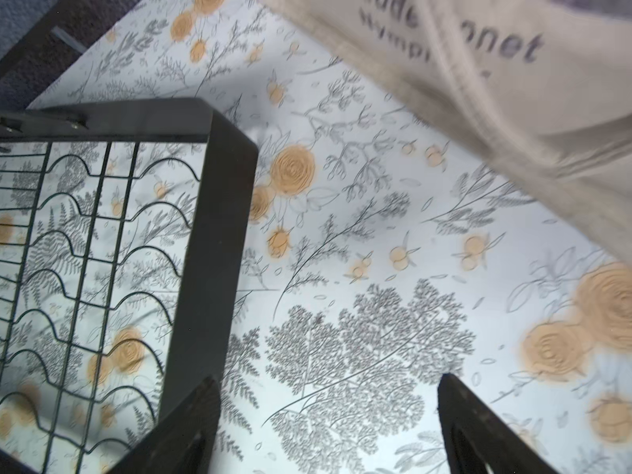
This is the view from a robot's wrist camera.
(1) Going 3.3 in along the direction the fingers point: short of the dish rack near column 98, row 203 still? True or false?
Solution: true
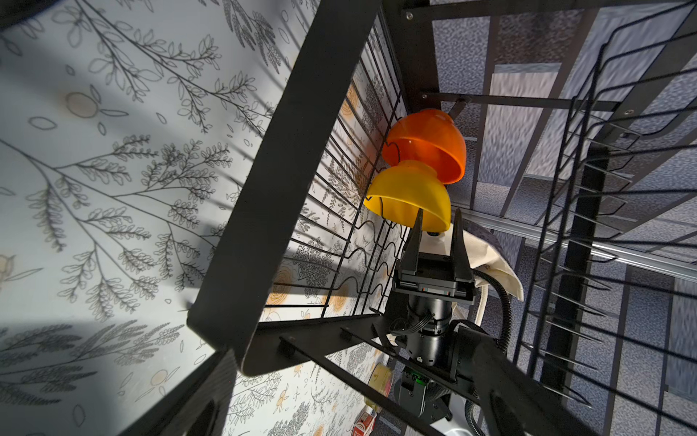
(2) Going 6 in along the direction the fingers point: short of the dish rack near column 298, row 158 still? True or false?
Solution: false
